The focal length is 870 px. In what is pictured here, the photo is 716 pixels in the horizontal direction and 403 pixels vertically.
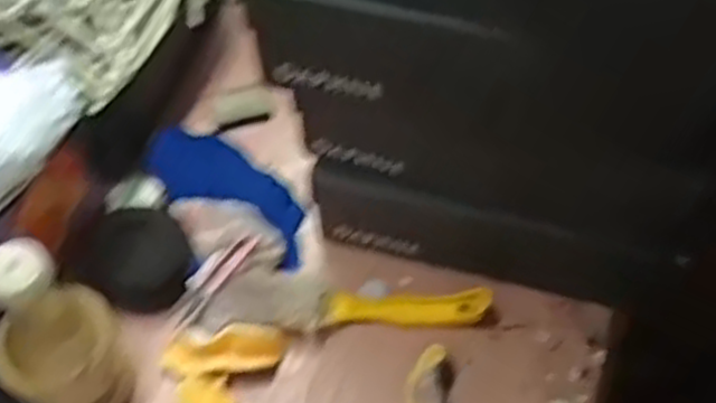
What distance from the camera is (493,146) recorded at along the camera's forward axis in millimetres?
622

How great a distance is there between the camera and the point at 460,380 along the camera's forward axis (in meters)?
0.694

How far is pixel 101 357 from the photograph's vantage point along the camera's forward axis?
637 mm

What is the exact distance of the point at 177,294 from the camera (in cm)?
72.2

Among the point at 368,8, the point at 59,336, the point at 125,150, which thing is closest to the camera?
the point at 368,8

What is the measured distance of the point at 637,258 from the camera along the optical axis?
2.195ft

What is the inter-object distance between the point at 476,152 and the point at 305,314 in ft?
0.636

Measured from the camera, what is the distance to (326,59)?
59.4 centimetres

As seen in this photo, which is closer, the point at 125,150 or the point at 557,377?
the point at 557,377

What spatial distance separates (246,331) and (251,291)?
1.39 inches

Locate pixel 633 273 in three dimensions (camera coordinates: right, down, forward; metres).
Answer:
(0.217, 0.058, 0.685)

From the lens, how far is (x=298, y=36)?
0.580 m

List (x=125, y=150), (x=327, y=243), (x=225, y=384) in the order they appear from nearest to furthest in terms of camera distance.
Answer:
(x=225, y=384) → (x=327, y=243) → (x=125, y=150)

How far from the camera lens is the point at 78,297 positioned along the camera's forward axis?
2.085ft

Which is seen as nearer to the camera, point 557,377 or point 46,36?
point 557,377

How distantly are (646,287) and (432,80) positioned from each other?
0.847 feet

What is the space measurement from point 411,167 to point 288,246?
0.147 meters

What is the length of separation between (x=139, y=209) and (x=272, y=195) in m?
0.120

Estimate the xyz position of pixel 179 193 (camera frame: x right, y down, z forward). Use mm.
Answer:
(-161, -6, 787)

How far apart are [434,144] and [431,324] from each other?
16.4 centimetres

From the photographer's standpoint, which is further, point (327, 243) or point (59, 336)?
point (327, 243)

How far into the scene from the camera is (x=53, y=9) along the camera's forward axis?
0.776 m

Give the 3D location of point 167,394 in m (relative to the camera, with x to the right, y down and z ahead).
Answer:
(-0.156, 0.158, 0.694)
